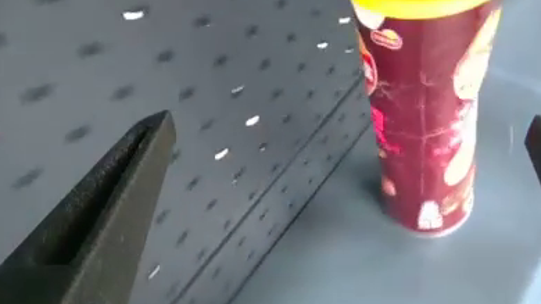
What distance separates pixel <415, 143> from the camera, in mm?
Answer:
240
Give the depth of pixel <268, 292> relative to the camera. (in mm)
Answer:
301
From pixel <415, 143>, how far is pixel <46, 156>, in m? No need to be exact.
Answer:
0.17
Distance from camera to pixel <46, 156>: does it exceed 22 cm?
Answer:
No
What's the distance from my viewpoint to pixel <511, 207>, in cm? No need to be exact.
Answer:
30
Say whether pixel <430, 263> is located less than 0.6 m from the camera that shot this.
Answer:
Yes
